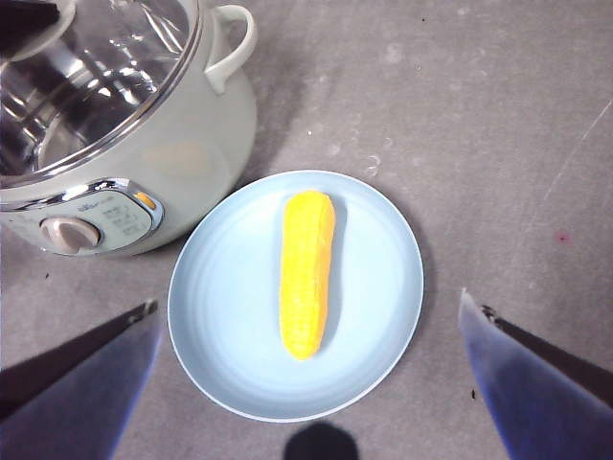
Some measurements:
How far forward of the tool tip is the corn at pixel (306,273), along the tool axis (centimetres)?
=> 16.3 centimetres from the fingertips.
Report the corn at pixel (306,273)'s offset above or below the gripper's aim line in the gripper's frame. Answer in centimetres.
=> Move 7.0 centimetres down.
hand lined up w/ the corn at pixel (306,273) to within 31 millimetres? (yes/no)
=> no
